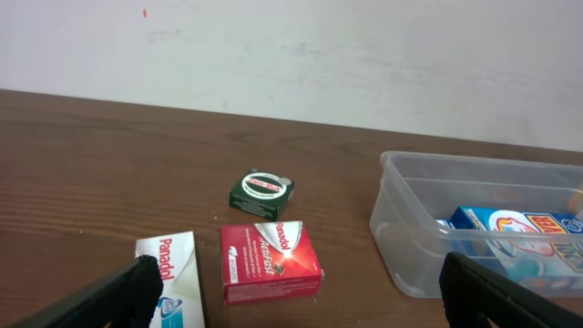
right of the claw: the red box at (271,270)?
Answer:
No.
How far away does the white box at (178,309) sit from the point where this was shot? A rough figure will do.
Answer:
Close to 22 cm.
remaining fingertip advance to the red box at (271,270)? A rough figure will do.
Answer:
Around 12 cm to go.
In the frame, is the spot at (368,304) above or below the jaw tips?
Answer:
In the frame, the spot at (368,304) is below the jaw tips.
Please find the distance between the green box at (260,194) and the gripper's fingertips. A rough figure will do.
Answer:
I'd put it at 27 cm.
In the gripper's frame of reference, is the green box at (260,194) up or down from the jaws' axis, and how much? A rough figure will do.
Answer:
It's 12 cm down in the gripper's frame.
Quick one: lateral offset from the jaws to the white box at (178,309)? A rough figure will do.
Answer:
Roughly 9 cm to the left.
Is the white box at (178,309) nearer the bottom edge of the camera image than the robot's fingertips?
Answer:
Yes.
